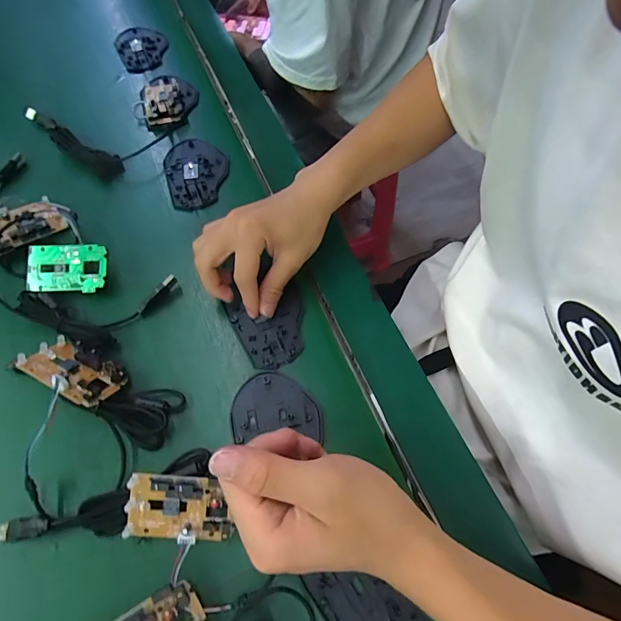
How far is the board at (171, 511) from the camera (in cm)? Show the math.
Edges: (124, 507), (228, 511)
Real size: about 7.6 cm
Size in pixels = sqrt((228 - 124)^2 + (511 - 507)^2) = 104 px
Focal length: about 380 px
Distance = focal length * real size / size in pixels = 380 * 7.6 / 104 = 27.8 cm
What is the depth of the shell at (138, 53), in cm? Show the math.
Edges: (114, 45), (169, 45)
Real size: about 8.4 cm
Size in pixels = 169 - 114 = 55 px
Distance = focal length * real size / size in pixels = 380 * 8.4 / 55 = 58.0 cm
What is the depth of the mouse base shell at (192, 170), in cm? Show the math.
Edges: (196, 138), (196, 211)
Real size: about 8.7 cm
Size in pixels = 211 - 138 = 73 px
Distance = focal length * real size / size in pixels = 380 * 8.7 / 73 = 45.3 cm
